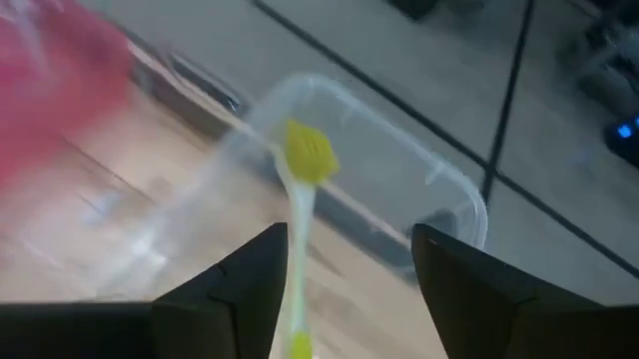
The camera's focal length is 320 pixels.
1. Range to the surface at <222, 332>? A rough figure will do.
5 centimeters.
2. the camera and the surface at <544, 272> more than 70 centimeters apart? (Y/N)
Y
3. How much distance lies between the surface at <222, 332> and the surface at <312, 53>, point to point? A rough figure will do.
They're about 206 centimeters apart.
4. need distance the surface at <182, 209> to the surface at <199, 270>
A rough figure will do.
I get 6 centimeters.
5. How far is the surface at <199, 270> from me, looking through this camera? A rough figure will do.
Depth: 29 centimeters.
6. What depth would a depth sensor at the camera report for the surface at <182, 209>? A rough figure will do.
Somewhere near 31 centimeters.
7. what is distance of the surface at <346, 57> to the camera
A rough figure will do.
Depth: 201 centimeters.
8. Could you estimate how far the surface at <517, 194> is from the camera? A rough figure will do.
193 centimeters.
